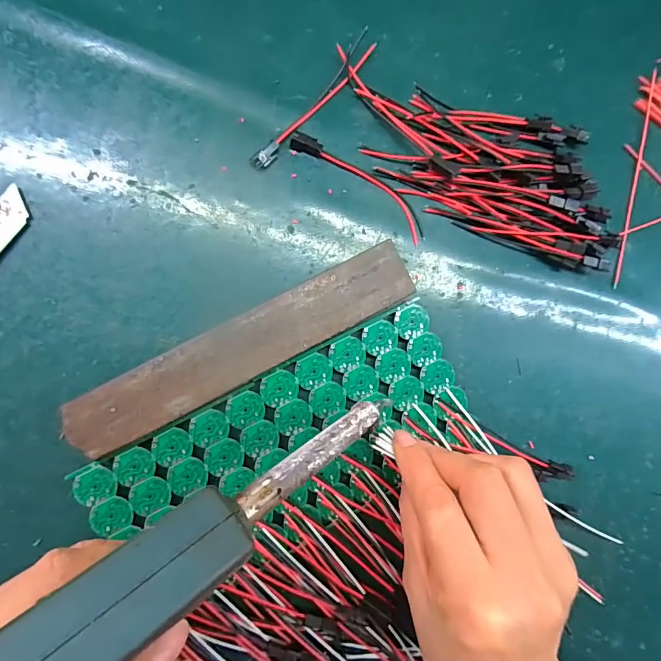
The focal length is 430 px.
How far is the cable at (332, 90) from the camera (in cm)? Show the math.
Edges: (367, 31), (251, 165)
Actual span ≈ 10.4 cm
Span in pixels = √((367 − 251)² + (165 − 31)²) = 177 px
Distance = focal length × actual span / span in pixels = 430 × 10.4 / 177 = 25.3 cm
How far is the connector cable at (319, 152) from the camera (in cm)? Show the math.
Edges: (291, 135), (421, 236)
Actual span ≈ 9.8 cm
Span in pixels = √((421 − 291)² + (236 − 135)²) = 165 px
Distance = focal length × actual span / span in pixels = 430 × 9.8 / 165 = 25.5 cm
